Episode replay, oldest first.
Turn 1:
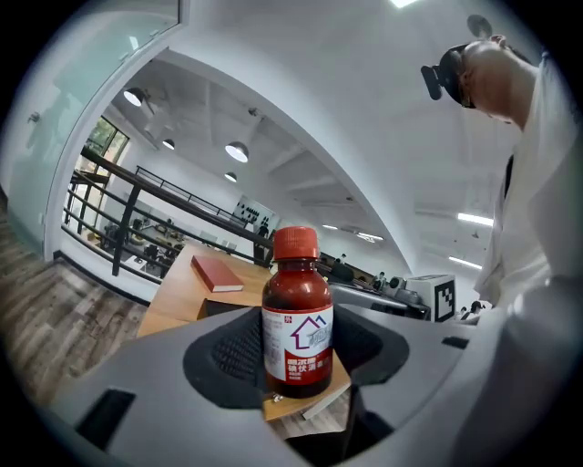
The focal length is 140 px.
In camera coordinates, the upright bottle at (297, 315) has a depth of 0.07 meters.
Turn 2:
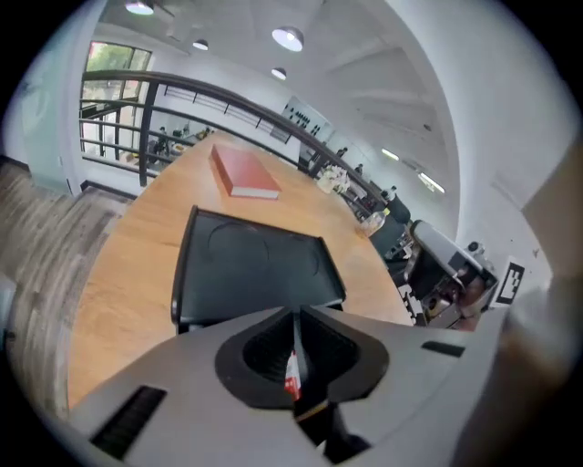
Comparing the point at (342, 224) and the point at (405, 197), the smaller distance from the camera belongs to the point at (342, 224).
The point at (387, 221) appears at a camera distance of 1.14 meters.
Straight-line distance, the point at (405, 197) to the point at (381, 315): 6.77 meters.
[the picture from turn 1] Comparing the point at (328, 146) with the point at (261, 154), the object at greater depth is the point at (261, 154).
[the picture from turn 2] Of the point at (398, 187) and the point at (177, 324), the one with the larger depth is the point at (398, 187).
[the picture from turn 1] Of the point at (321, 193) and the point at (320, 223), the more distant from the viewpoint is the point at (320, 223).
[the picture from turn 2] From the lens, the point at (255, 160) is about 0.48 meters away.
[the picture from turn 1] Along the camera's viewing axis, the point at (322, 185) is 4.85 meters out.
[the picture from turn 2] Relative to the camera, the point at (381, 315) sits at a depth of 0.37 meters.
